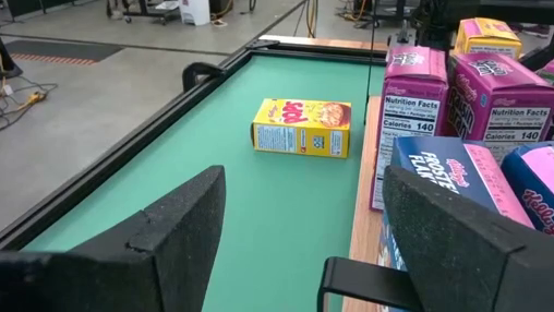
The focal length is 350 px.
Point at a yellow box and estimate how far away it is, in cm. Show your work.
Pixel: (298, 127)
Endpoints: (252, 124), (349, 130)
Size in pixels = √((349 - 252)² + (130 - 124)²) = 97 px
Real size ≈ 11.9 cm
Depth = focal length × real size / size in pixels = 350 × 11.9 / 97 = 42.9 cm
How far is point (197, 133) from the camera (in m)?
0.50
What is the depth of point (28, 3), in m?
3.66
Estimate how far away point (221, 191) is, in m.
0.10
